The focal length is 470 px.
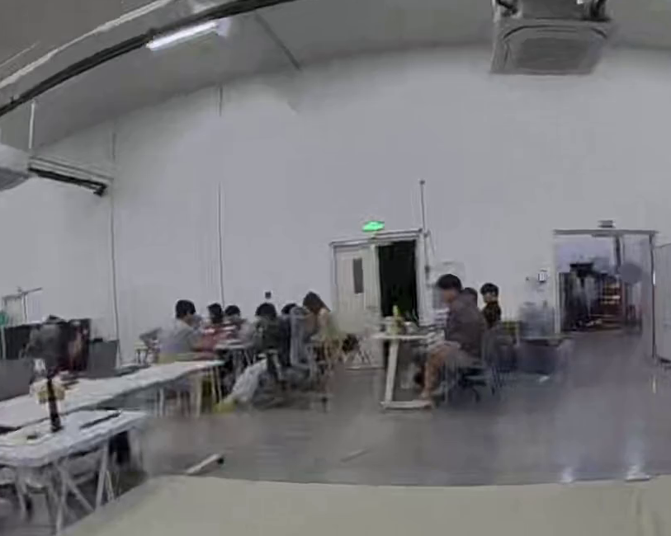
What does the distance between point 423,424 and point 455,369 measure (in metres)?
0.618

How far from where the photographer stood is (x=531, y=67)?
13.294ft

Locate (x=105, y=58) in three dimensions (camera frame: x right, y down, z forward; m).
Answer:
(-2.340, -2.175, 4.190)

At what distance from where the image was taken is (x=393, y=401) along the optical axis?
4662 mm

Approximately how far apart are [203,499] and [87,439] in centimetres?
43.5

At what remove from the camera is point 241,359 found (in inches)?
212.46

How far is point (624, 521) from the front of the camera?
0.895 metres

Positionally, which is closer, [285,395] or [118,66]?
[285,395]

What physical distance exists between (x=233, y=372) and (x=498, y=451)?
3.425m

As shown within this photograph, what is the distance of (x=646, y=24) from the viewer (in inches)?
219.99

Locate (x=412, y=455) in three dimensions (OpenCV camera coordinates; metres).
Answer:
(0.532, 1.336, 3.124)

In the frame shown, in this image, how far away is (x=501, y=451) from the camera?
9.762ft

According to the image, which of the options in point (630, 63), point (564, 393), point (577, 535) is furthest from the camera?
point (630, 63)

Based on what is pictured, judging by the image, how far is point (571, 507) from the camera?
1030mm

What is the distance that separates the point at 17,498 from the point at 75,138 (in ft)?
29.565

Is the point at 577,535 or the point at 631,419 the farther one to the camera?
the point at 631,419

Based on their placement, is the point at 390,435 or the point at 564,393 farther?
the point at 564,393

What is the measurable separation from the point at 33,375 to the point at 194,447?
1743 millimetres

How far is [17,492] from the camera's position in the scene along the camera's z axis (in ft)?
7.600

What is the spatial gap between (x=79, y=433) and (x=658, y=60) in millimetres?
8758

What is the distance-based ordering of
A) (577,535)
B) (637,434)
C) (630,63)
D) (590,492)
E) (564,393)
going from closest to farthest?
(577,535)
(590,492)
(637,434)
(564,393)
(630,63)

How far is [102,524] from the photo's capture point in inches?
46.88

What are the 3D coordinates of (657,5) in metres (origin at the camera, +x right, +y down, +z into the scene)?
(4.244, -4.073, 5.045)
